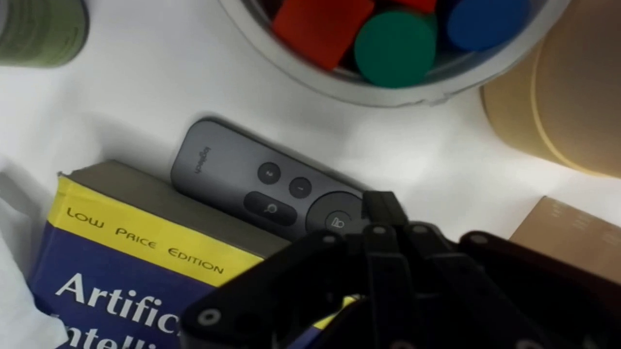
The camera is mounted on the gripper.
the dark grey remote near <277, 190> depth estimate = 205 millimeters
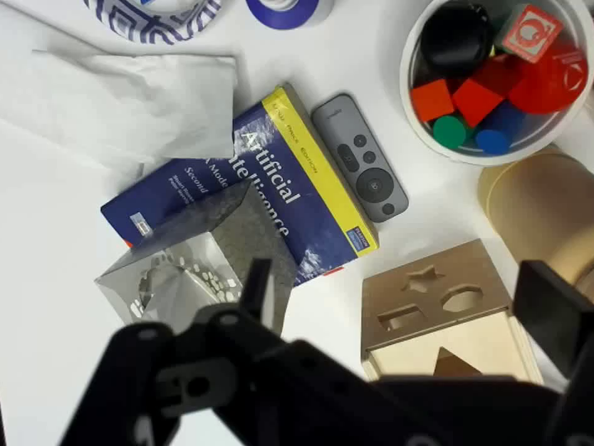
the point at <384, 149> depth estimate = 464 millimeters
